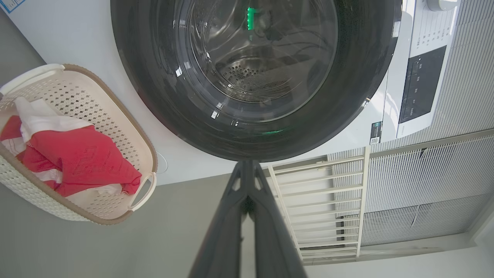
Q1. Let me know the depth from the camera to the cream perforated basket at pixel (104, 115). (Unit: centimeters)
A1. 45 cm

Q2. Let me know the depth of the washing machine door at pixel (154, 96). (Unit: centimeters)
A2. 40 cm

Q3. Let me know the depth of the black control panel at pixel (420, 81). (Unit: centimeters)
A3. 39 cm

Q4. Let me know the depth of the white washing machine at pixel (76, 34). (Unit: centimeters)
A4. 37 cm

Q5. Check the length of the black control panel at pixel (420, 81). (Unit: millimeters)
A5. 153 mm

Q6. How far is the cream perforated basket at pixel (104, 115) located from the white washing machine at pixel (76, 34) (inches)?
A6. 7 in

